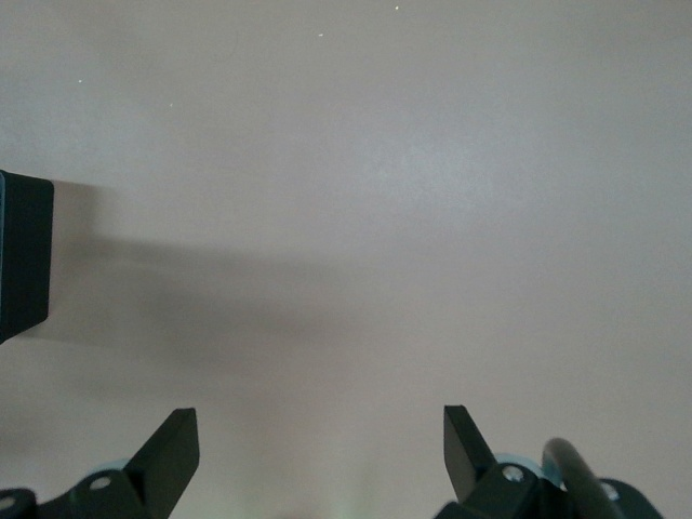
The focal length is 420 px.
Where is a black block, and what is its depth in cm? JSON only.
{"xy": [25, 195], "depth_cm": 55.6}
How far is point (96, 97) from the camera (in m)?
0.61
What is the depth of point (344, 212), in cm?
62.2
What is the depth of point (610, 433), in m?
0.66
